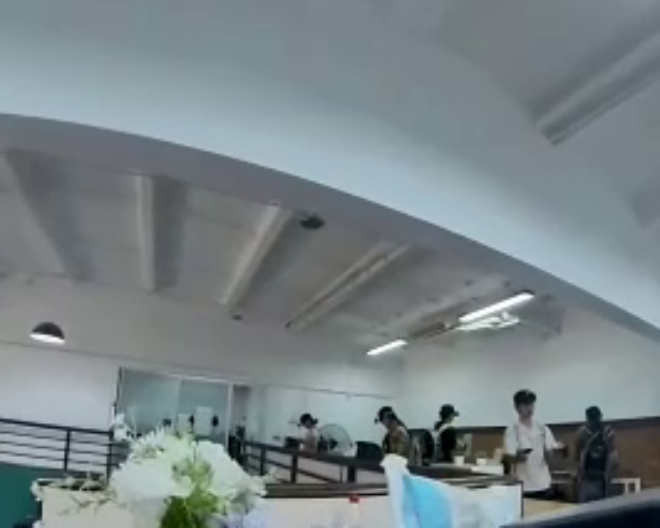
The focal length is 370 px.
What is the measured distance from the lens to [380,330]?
620.7 centimetres

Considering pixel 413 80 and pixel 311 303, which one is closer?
pixel 413 80

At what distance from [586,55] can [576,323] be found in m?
3.835

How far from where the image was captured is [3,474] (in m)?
0.725

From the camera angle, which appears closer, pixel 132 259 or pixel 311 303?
pixel 132 259

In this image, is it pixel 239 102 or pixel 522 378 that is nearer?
pixel 239 102

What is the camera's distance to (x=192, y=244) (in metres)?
4.982

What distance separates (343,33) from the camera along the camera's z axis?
2084 millimetres

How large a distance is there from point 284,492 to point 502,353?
5.282m

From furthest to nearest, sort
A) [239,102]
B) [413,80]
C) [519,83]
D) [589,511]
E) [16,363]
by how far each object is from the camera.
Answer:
[16,363] → [519,83] → [413,80] → [239,102] → [589,511]

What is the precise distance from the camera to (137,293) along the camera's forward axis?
18.729ft

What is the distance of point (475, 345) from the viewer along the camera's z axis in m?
5.763

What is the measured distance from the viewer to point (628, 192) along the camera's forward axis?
3.184 m

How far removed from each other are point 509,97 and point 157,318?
551.4cm

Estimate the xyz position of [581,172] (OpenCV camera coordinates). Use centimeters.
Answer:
(206.9, -84.5, 283.3)

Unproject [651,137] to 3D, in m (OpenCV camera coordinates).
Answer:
(2.676, -1.210, 2.637)

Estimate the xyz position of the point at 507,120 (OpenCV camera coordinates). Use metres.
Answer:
(1.225, -1.050, 2.511)

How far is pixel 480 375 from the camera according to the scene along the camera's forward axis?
5452 millimetres

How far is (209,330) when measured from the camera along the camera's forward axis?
5.958 meters

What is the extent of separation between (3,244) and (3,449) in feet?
10.666

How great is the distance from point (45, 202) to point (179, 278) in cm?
229.2

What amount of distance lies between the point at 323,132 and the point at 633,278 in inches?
115.52

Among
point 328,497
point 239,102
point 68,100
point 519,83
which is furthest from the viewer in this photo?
point 519,83
